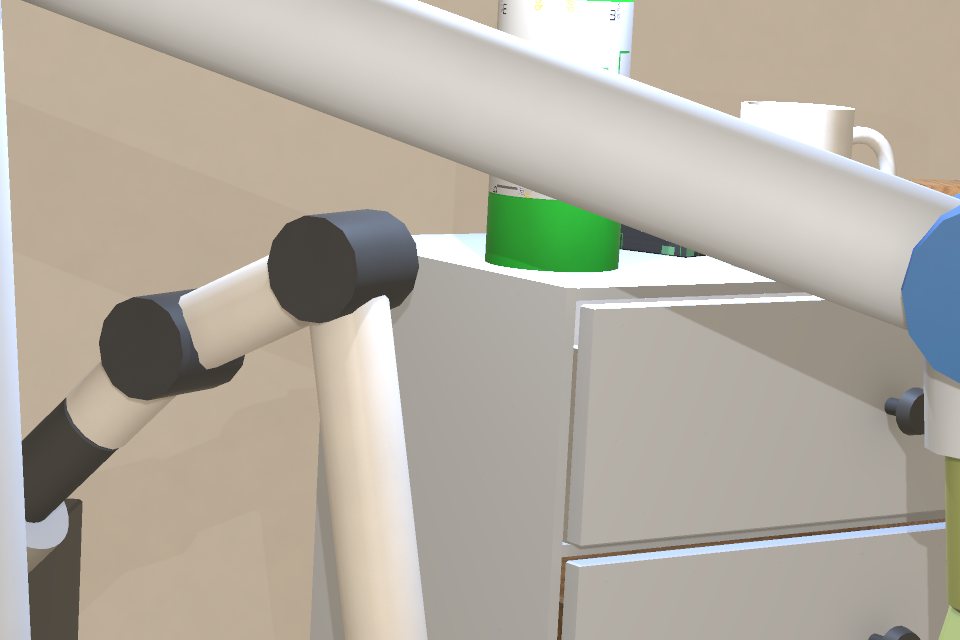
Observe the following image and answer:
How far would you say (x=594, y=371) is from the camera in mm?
1518

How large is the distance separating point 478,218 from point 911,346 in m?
2.937

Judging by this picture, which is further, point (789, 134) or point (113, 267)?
point (113, 267)

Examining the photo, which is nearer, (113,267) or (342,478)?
(342,478)

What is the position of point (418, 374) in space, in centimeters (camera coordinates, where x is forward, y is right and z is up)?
(163.2, -3.5, -3.1)

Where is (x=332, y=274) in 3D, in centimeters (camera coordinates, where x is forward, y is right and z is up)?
(148.8, -7.7, 2.4)

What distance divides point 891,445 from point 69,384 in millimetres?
2982

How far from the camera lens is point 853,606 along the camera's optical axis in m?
1.651

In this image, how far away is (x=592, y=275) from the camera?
1.581 m

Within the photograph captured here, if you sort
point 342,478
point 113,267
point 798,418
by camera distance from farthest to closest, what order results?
point 113,267 → point 798,418 → point 342,478

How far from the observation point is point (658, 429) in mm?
1549

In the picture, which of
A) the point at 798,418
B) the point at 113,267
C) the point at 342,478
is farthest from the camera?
the point at 113,267

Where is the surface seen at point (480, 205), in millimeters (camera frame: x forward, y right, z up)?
(4567, 1, 182)

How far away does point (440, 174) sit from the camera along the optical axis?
4.550 meters

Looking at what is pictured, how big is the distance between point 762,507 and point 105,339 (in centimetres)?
37.6

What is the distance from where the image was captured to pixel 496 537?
1.575 meters

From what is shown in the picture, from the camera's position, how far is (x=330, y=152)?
451.6 cm

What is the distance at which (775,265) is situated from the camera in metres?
1.235

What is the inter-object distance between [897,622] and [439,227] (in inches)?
115.07

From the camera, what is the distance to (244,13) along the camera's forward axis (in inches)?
49.16

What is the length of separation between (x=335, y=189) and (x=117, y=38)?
1.358 feet

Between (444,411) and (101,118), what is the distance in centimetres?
291.7
